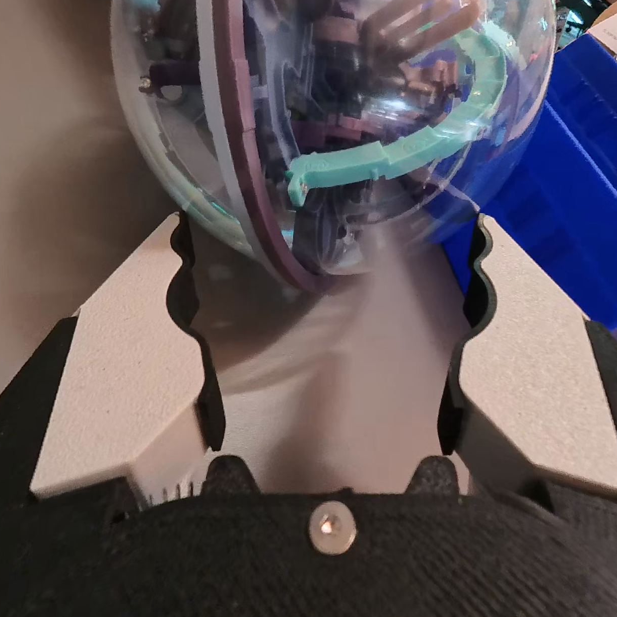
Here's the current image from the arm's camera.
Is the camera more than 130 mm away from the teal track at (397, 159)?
no

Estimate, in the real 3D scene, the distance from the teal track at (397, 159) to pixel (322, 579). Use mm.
Just about 78 mm.

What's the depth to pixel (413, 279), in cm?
Its depth is about 23.2 cm.

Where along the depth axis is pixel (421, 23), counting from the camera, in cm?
It's 8.6 cm away.

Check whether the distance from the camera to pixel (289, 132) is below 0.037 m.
no

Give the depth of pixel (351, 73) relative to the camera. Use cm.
It's about 8.8 cm away.

